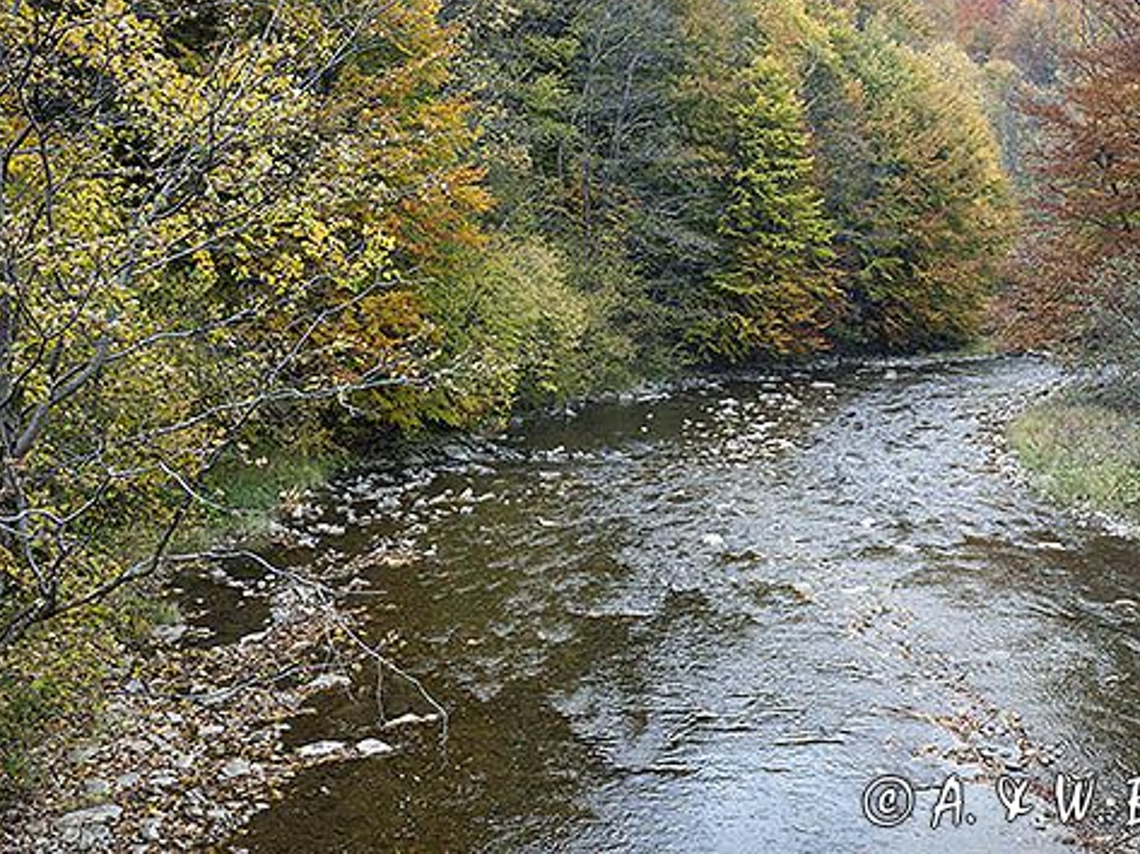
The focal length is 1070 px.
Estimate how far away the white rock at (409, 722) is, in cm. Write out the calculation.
Endpoints: (384, 724), (439, 716)
Real span ≈ 39.1 cm
Span in the image = √((439 − 384)² + (724 − 716)²) = 56 px
Distance from the camera = focal length × real span / span in the image = 1070 × 39.1 / 56 = 747.1 cm
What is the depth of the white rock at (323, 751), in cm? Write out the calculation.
Endpoints: (296, 752), (345, 746)
Real span ≈ 32.2 cm
Span in the image = √((345 − 296)² + (752 − 746)²) = 49 px
Distance from the camera = focal length × real span / span in the image = 1070 × 32.2 / 49 = 703.1 cm
